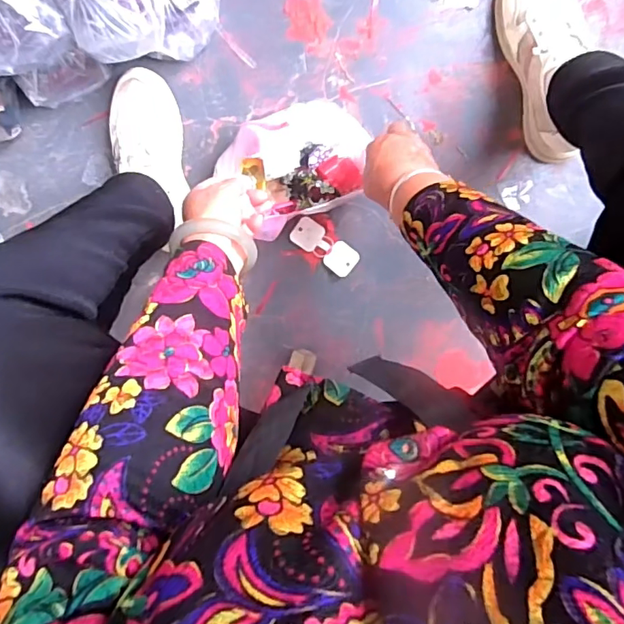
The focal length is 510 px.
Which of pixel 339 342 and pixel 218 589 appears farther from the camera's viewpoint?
pixel 339 342

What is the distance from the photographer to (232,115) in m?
0.655

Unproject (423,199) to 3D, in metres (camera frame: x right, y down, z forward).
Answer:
(0.094, -0.099, 0.428)

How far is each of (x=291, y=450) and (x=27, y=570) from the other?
0.166 metres

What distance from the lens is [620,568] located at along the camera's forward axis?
17.8 cm

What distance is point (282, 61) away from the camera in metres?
0.641

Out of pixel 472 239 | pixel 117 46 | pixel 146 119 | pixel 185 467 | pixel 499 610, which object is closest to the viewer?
pixel 499 610

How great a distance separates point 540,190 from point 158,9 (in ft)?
1.776

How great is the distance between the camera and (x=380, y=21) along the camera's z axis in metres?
0.631

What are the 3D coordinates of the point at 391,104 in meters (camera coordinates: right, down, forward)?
(0.107, -0.283, 0.657)

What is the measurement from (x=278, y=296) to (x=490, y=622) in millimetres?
574

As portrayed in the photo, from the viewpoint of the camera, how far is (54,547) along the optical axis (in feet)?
0.832

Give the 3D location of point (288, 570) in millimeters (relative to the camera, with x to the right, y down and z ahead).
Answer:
(-10, 92, 204)

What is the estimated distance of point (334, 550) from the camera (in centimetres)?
21.0

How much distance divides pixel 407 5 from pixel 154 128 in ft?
1.216

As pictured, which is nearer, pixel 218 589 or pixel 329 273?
pixel 218 589

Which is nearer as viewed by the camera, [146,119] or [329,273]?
[146,119]

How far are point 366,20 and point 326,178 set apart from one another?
22.6 cm

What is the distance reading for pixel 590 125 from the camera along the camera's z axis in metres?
0.470

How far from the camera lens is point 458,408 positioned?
1.089ft

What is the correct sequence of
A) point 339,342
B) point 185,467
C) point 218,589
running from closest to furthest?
point 218,589, point 185,467, point 339,342

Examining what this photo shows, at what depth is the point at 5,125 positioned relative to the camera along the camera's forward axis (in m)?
0.610

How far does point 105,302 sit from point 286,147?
0.984 ft
